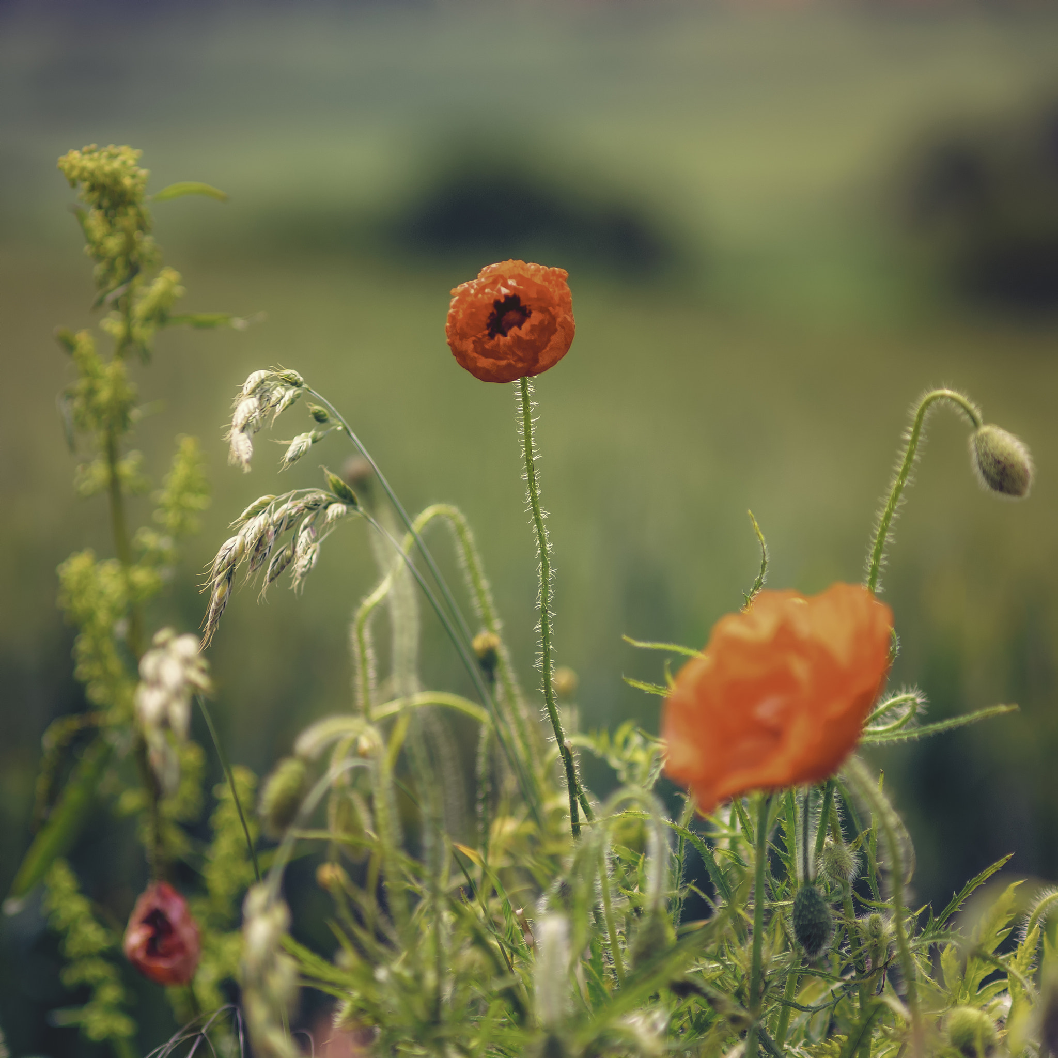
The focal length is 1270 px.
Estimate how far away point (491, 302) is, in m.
0.37
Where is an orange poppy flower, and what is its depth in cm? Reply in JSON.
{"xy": [778, 692], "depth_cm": 30.0}
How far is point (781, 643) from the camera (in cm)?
30.0
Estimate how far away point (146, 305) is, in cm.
45.1
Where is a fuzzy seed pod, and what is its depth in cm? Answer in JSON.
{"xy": [811, 921], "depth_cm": 32.4}
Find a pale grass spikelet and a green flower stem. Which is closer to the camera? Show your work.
Pale grass spikelet: at (167, 700), depth ≈ 28.4 cm
Green flower stem: at (547, 613), depth ≈ 36.8 cm
Compare the depths: 28.4 < 36.8
Answer: pale grass spikelet
